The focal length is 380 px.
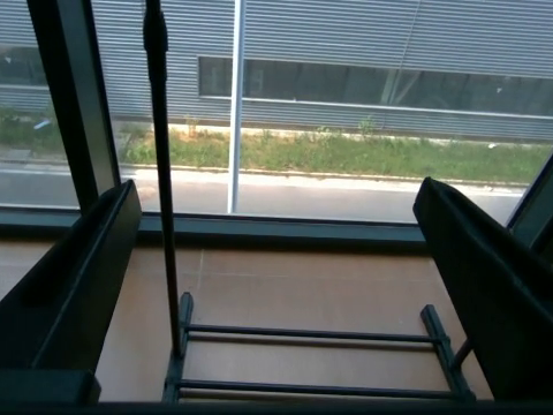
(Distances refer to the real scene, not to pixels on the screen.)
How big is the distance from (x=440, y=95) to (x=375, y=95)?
8.18 inches

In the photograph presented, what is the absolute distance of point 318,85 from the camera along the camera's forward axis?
119.4 centimetres

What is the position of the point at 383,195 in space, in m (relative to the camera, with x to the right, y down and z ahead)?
(0.387, -0.045, 1.407)

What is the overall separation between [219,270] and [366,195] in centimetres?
62.1

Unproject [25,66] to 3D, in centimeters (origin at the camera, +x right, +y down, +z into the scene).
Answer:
(-75.2, -42.5, 107.6)

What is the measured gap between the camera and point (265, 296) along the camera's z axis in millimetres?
1040

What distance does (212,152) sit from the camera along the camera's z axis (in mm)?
1306

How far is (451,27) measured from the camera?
1.09m

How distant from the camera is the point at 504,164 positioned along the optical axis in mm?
1403

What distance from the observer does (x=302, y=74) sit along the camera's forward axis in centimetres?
116.8

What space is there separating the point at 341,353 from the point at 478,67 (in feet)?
3.08

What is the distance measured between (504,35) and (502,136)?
354 millimetres

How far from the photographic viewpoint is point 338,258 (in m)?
1.20

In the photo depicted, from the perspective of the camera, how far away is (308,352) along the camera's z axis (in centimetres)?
94.7

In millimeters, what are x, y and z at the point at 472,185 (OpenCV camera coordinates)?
(731, -85, 1449)

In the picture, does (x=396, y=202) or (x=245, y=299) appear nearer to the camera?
(x=245, y=299)

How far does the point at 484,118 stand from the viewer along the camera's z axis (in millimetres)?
1285

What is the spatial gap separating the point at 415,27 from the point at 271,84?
1.443ft

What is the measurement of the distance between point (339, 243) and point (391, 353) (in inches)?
15.24
